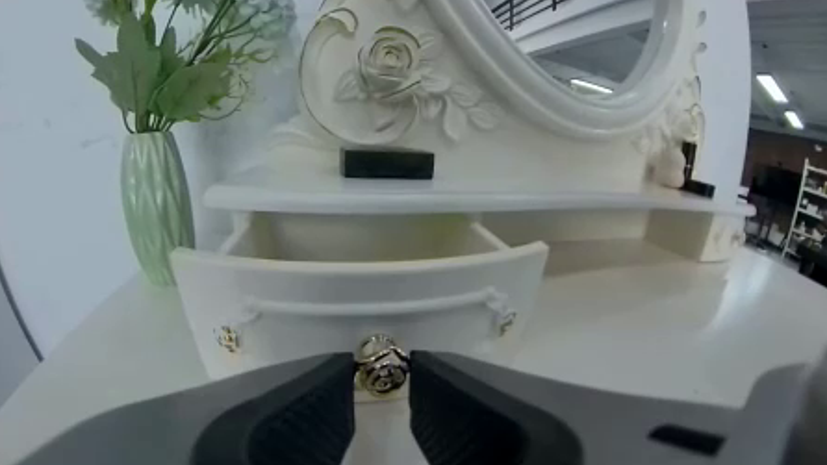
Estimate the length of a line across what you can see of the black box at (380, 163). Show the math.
Real size: about 6.4 cm
Endpoints: (339, 162), (432, 165)
Size in pixels = sqrt((432 - 339)^2 + (165 - 162)^2) = 93 px
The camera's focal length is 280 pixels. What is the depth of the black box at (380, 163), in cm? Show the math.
Depth = focal length * real size / size in pixels = 280 * 6.4 / 93 = 19.3 cm
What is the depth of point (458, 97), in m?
0.271
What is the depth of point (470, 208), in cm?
16.1
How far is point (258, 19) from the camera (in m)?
0.144
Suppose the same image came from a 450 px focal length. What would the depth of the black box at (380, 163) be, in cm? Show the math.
Depth = focal length * real size / size in pixels = 450 * 6.4 / 93 = 31.0 cm
